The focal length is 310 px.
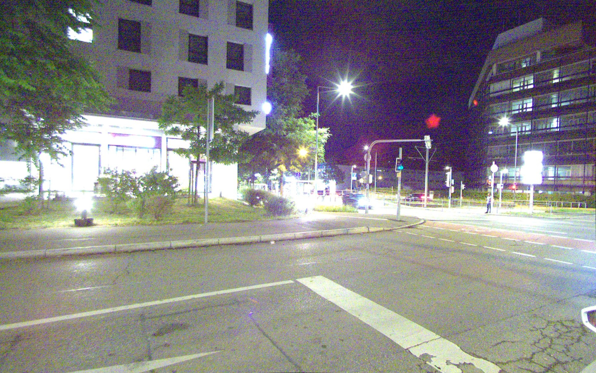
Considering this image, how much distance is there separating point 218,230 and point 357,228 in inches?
184

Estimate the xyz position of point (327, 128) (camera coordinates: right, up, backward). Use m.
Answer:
(2.99, 6.24, -32.87)

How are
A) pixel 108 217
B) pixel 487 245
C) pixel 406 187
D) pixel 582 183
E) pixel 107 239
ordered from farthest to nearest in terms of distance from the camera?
pixel 406 187, pixel 582 183, pixel 108 217, pixel 487 245, pixel 107 239

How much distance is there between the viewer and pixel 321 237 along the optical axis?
864 cm

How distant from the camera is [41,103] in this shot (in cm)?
942

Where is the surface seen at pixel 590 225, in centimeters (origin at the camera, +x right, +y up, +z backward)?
(1350, -165, -1423)

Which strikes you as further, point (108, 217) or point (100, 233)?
point (108, 217)

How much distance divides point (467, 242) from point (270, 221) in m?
5.93

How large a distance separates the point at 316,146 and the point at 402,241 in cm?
2602

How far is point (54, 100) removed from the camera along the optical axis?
9879mm

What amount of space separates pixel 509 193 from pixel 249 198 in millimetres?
50109

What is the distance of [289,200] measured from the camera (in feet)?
42.9

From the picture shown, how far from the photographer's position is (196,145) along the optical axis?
12826mm

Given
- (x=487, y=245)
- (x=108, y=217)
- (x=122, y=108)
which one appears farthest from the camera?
(x=122, y=108)

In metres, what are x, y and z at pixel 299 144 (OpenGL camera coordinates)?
(-0.07, 4.15, -29.94)

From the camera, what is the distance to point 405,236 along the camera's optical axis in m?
9.52

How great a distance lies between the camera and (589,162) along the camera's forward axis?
46.0 m

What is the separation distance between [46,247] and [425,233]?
998 centimetres

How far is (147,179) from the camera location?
1098 cm

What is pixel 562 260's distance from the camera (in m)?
6.63

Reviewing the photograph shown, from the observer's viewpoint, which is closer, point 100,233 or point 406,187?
point 100,233

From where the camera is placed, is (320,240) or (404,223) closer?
(320,240)

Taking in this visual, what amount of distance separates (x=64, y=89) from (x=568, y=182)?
206 ft
